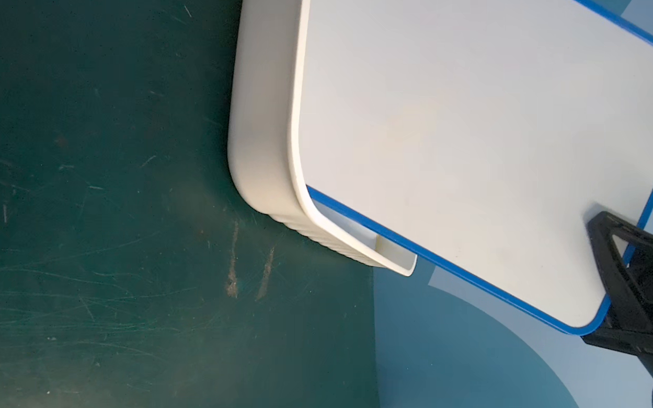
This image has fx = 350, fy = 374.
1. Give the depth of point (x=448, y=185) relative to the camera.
26.2 cm.
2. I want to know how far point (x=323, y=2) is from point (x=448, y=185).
14.9 cm.
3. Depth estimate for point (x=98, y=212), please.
17.2 cm.
